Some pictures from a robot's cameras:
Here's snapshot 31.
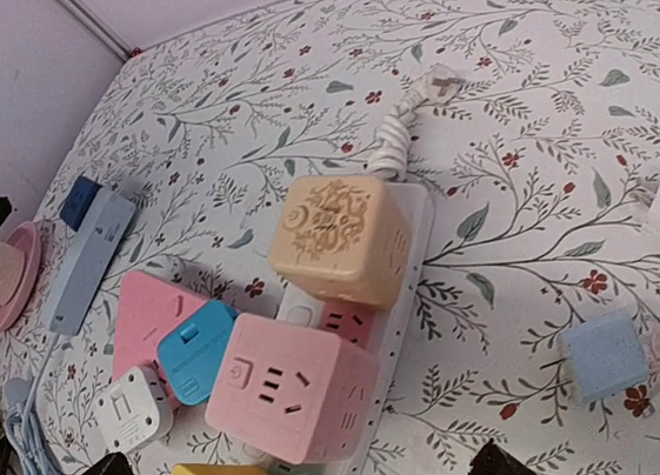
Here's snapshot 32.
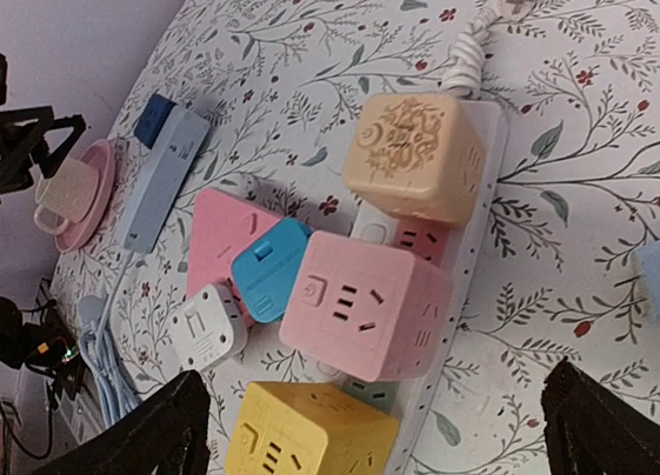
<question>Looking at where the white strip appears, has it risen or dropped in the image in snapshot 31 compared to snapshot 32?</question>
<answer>dropped</answer>
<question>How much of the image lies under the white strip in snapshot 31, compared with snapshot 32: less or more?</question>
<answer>less</answer>
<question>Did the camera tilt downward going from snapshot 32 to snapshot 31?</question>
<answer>no</answer>
